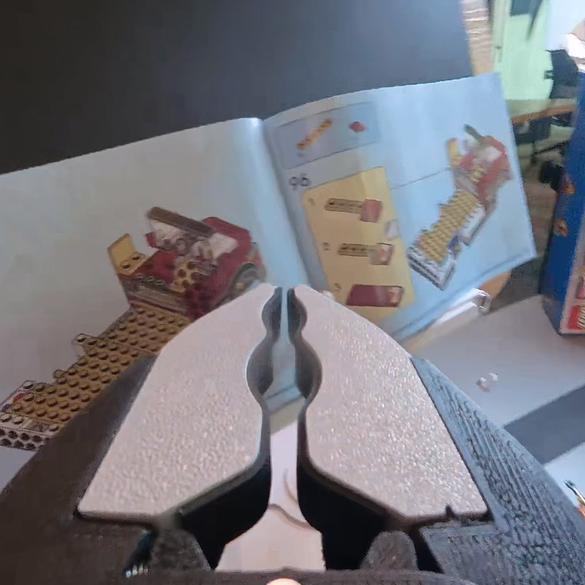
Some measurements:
How far into the scene is pixel <411, 260>, counting from the camera, in cm? Roughly is fine. 23 centimetres
Please tell me the depth of pixel <25, 397> as seen from the camera. Use cm. Roughly is fine. 16 centimetres
What's the distance between pixel <113, 128> and pixel <89, 196>, in cm? Roughly is fine. 3 centimetres
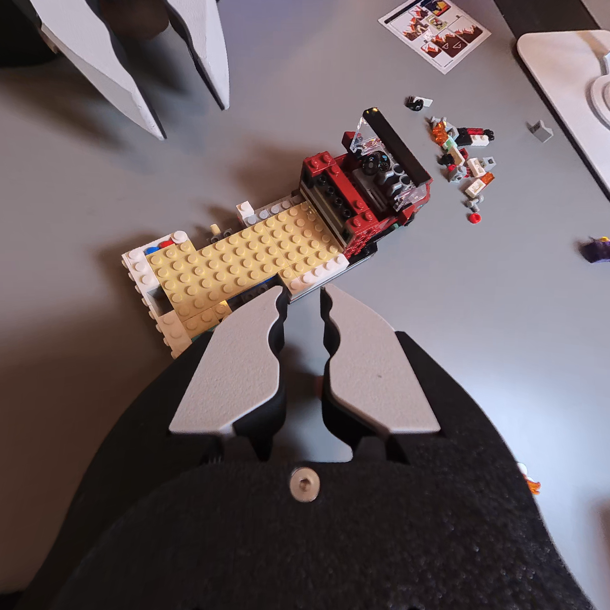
How far into the scene is pixel <330, 75>, counting from the camera, in cm? Roughly is fine. 22 centimetres
Please tell me the depth of pixel <164, 507> as seen from the camera. Use cm. Roughly is fine. 5 centimetres
What's the distance between pixel <330, 75> and pixel <275, 220>, in cm? Roughly is fine. 16 centimetres
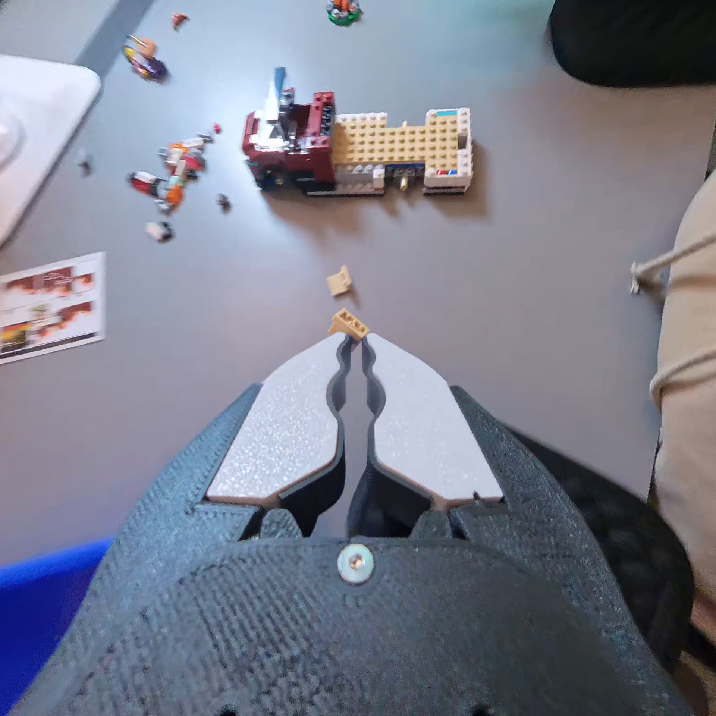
How far into the scene is pixel <627, 472>, counting from the camera, in cm? Roughly is fine. 19 centimetres
Please tell me the depth of pixel <178, 87> as seen from the camera. Use cm. Roughly is fine. 30 centimetres
What's the distance between pixel <188, 414> and pixel <627, 472>, in cm? Roughly is fine. 30 centimetres
